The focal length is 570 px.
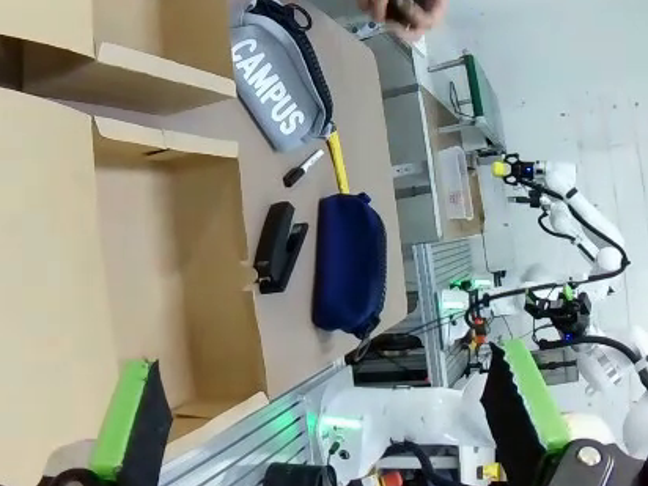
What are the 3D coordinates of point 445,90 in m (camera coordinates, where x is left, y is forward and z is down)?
(-0.592, 2.644, -0.730)

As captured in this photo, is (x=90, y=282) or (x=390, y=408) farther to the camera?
(x=390, y=408)

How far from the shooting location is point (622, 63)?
3518 millimetres

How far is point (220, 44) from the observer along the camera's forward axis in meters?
0.519

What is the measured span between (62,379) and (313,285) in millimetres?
556

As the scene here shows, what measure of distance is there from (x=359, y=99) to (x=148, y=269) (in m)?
0.707

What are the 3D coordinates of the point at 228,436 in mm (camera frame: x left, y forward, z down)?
(141, 818, 292)

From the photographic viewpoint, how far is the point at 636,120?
11.553 ft

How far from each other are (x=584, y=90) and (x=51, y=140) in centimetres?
402.6

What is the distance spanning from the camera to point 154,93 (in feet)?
1.517

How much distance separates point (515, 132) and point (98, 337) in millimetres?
3940

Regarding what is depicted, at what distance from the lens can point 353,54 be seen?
1.111 meters

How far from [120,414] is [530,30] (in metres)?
4.226

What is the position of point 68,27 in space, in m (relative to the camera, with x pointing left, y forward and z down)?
(0.163, 0.322, -0.138)

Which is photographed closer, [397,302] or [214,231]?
[214,231]

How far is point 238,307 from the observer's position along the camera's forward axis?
524 mm

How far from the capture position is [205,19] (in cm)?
52.4

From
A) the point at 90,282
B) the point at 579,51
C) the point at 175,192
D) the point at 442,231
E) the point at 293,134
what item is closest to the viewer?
the point at 90,282

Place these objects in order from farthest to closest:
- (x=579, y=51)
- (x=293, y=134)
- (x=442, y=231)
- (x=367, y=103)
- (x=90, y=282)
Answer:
(x=579, y=51) → (x=442, y=231) → (x=367, y=103) → (x=293, y=134) → (x=90, y=282)

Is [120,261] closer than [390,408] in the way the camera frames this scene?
Yes

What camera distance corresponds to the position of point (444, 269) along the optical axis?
2.363 m

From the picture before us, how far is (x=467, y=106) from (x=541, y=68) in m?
1.517

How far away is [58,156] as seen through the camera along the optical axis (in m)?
0.303
